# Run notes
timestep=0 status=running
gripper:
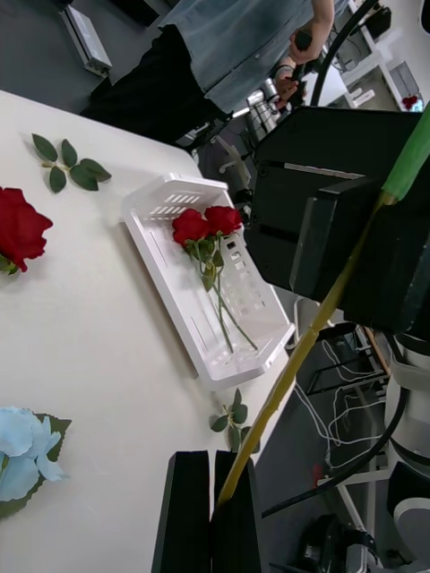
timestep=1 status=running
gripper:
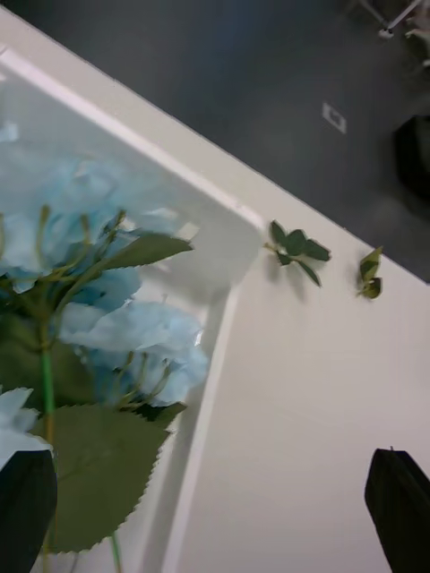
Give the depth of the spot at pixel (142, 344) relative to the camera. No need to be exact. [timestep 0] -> About 537 mm.
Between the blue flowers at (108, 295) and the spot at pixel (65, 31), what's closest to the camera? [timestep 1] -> That would be the blue flowers at (108, 295).
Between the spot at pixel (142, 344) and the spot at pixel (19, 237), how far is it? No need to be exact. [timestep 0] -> Around 239 mm.
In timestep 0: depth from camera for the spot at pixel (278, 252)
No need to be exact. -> It's roughly 146 mm from the lens.
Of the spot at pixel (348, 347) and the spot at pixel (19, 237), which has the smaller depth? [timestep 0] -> The spot at pixel (19, 237) is the nearer one.
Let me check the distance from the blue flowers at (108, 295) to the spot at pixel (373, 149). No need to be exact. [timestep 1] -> About 2823 mm apart.
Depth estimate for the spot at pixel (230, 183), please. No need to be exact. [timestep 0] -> Somewhere near 3580 mm.
